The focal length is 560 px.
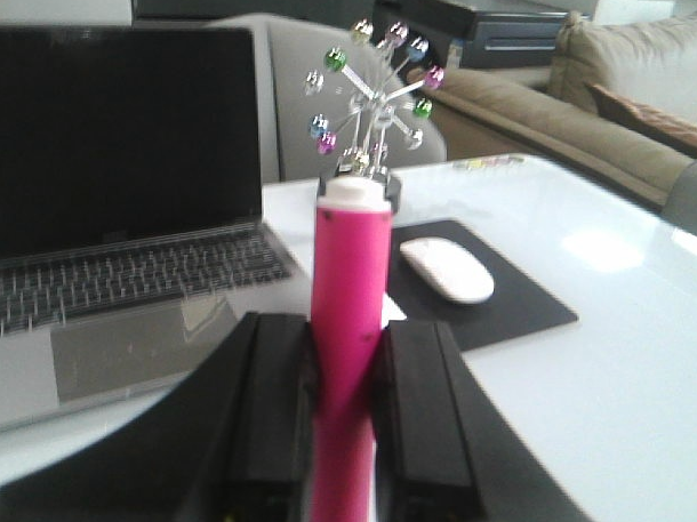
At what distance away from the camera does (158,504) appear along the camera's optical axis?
6.3cm

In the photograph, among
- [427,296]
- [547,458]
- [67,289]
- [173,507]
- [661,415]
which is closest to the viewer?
[173,507]

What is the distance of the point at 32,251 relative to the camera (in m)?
0.52

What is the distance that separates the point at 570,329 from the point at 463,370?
47.4 centimetres

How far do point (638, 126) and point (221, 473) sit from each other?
1.46 m

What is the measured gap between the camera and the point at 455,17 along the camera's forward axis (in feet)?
6.04

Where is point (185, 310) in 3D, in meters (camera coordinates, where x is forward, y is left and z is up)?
(0.478, 0.138, -0.041)

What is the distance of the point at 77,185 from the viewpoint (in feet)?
1.71

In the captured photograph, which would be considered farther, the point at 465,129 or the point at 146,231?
the point at 465,129

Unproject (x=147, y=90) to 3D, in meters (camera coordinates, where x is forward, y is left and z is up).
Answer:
(0.516, 0.186, 0.158)

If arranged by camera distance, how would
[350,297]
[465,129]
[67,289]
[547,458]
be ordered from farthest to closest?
[465,129]
[67,289]
[547,458]
[350,297]

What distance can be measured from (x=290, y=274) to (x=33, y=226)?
239 millimetres

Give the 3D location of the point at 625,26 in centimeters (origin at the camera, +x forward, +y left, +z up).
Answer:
(172.3, -85.9, 72.6)

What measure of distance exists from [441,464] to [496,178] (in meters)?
0.79

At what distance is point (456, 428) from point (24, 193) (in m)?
0.53

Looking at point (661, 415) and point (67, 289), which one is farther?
point (67, 289)

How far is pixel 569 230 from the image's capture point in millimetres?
703

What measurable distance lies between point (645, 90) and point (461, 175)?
118.4cm

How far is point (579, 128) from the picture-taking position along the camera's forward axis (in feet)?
4.40

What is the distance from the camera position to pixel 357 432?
0.369 feet

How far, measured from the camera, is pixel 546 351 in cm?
49.9

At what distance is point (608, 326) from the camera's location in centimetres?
54.2

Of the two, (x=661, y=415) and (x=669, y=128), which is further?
(x=669, y=128)
